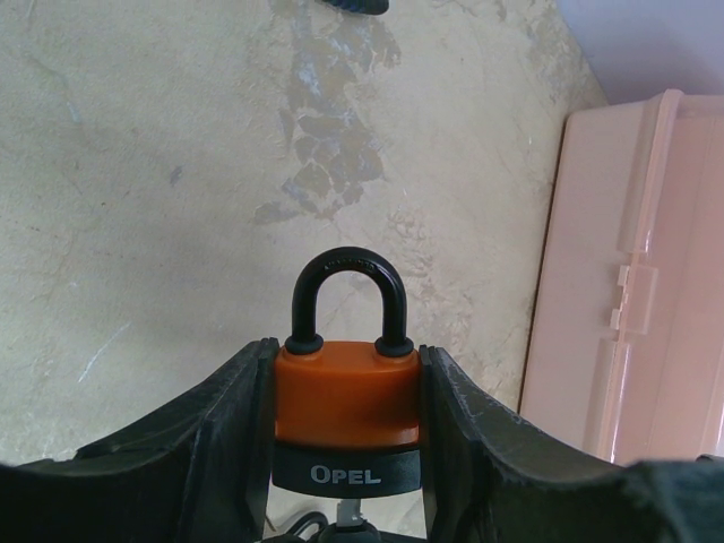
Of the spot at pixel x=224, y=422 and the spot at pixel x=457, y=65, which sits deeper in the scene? the spot at pixel x=457, y=65
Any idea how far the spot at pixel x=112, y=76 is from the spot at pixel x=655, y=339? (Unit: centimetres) about 50.8cm
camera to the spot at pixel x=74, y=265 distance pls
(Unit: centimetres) about 23.3cm
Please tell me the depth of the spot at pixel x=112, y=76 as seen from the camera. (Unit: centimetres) about 23.1cm
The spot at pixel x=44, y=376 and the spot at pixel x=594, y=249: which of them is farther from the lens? the spot at pixel x=594, y=249
